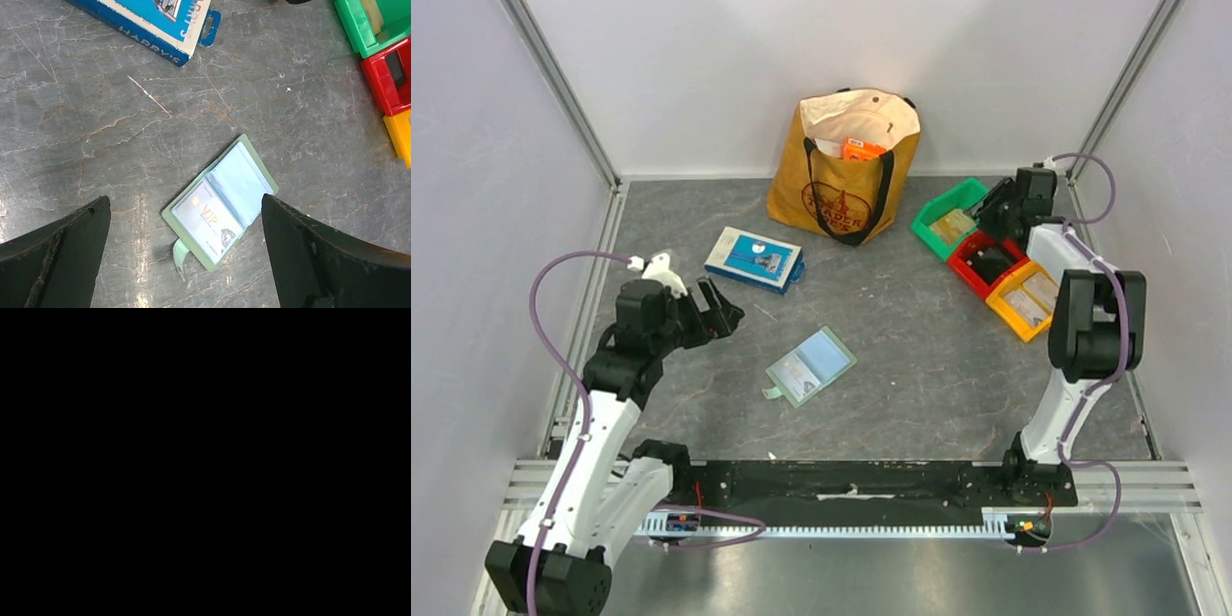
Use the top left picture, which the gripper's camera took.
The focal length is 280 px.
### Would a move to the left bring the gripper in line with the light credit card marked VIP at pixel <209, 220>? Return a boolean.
False

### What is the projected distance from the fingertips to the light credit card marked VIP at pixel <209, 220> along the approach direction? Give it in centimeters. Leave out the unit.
9.0

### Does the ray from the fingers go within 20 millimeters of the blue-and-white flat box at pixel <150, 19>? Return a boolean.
False

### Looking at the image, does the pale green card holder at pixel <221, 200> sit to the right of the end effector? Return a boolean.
True

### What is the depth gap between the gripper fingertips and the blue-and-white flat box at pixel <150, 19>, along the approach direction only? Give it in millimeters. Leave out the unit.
230

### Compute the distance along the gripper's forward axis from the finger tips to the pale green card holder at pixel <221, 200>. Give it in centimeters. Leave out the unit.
11.5

